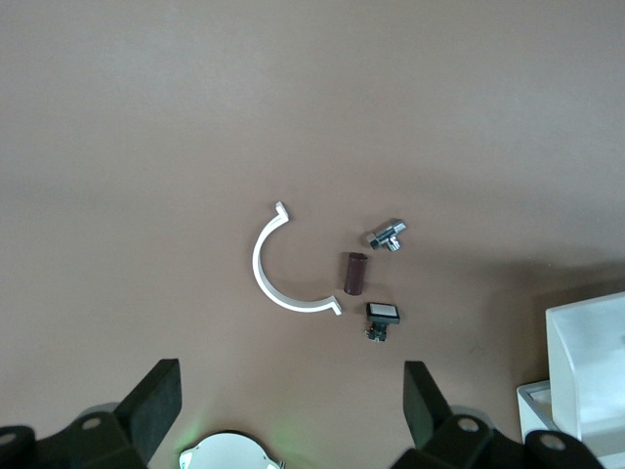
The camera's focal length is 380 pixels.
- The spot at pixel x=82, y=75: less than 25 centimetres from camera? (Y/N)
- N
- distance from camera to the spot at pixel x=568, y=175? Say it as you would aloud.
- fifty-six centimetres
- From the camera, how far is the spot at pixel x=163, y=446? Say it as you would aloud.
- seventy-two centimetres
- Say the depth of the spot at pixel x=53, y=349. Say it as you would aloud.
- sixty-six centimetres
- How far is the spot at pixel x=446, y=24 from where the picture was taken? Say it as you would aloud.
- fifty centimetres
- What's the range from the camera to the spot at pixel x=550, y=209? Say it as you would aloud.
- fifty-seven centimetres
- Report the depth value at the spot at pixel x=534, y=409. Say it as you would aloud.
- sixty centimetres
- The spot at pixel x=534, y=409 from the spot at pixel x=446, y=24, distance? Say it as you would aloud.
- sixty centimetres
